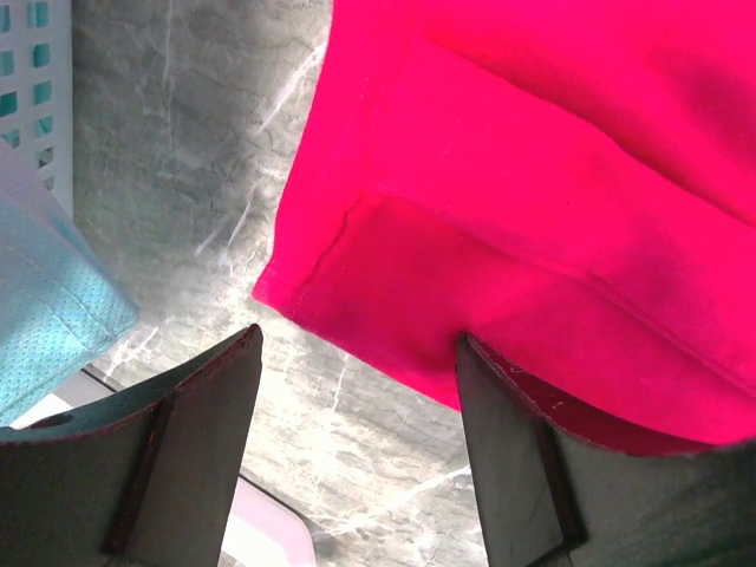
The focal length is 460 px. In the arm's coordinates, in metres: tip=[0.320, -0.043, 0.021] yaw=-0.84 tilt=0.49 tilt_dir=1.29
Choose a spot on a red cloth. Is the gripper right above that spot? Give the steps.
Red cloth: at (523, 174)
Spot straight below the gripper: (366, 327)
Offset right in the picture ≈ 0.044 m
Offset up in the picture ≈ 0.054 m
Picture right, in the arm's axes = (cos(yaw), sin(yaw)) = (cos(-0.84), sin(-0.84)) = (0.667, -0.745)
Picture up, in the arm's axes = (-sin(yaw), cos(yaw)) = (0.745, 0.667)
Move = offset right * picture right + offset up * picture up = 0.044 * (0.667, -0.745) + 0.054 * (0.745, 0.667) = (0.070, 0.003) m
Target = tip + move = (0.320, -0.043) + (0.070, 0.003) = (0.390, -0.040) m
Length of the move = sqrt(0.070^2 + 0.003^2) = 0.070 m
Lined up (within 0.02 m)? 0.070 >= 0.02, so no
